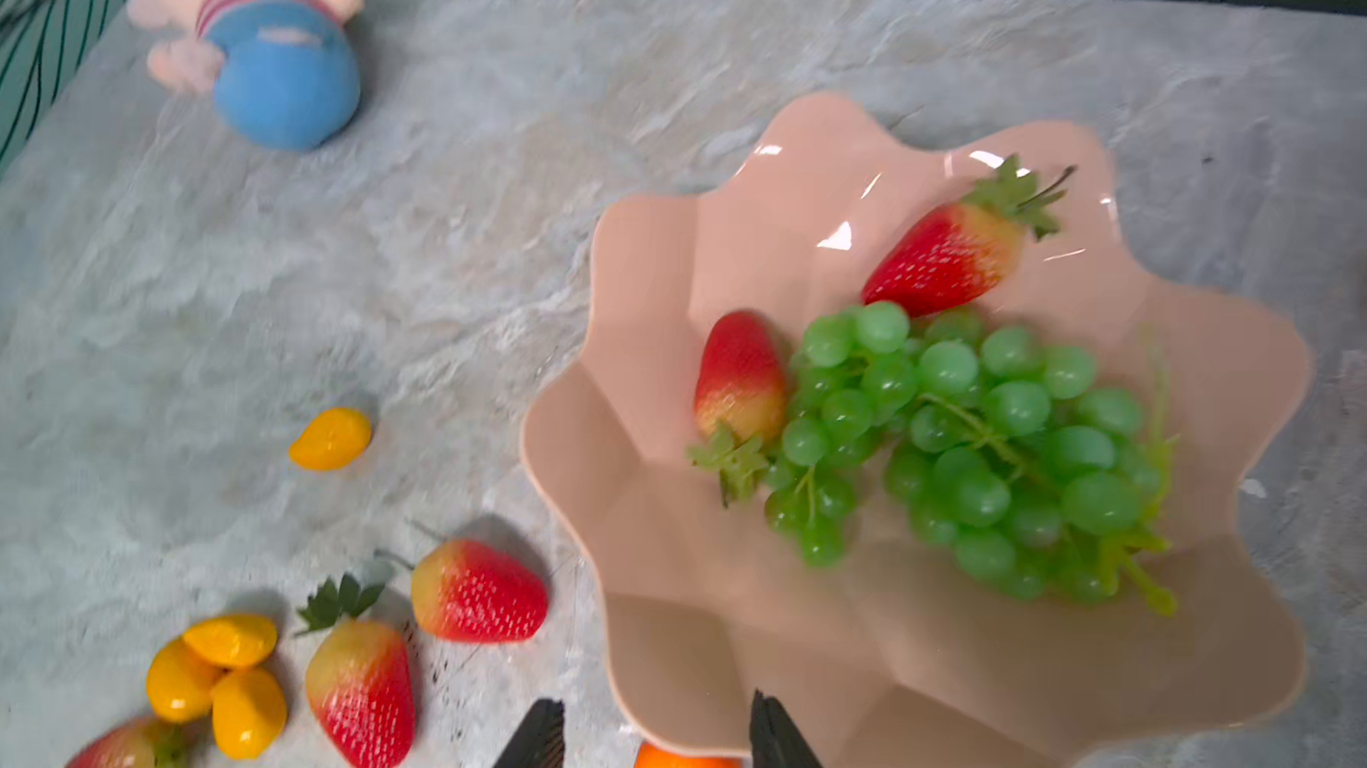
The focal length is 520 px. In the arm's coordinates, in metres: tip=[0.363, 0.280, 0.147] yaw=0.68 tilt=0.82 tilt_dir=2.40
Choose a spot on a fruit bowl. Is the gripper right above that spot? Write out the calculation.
Fruit bowl: pixel (931, 696)
Where the gripper would land: (684, 682)
Error right in the image ≈ 0.083 m
Error up in the image ≈ -0.005 m
Image right, in the arm's axes = (cos(yaw), sin(yaw)) = (cos(0.68), sin(0.68)) = (0.778, 0.629)
Image up, in the arm's axes = (-sin(yaw), cos(yaw)) = (-0.629, 0.778)
Move = error right · image right + error up · image up = 0.083 · (0.778, 0.629) + (-0.005) · (-0.629, 0.778) = (0.068, 0.048) m
Target = tip + move = (0.363, 0.280) + (0.068, 0.048) = (0.431, 0.328) m
Distance to move = √(0.068² + 0.048²) = 0.083 m
Lined up (within 0.02 m)? 0.083 ≥ 0.02, so no
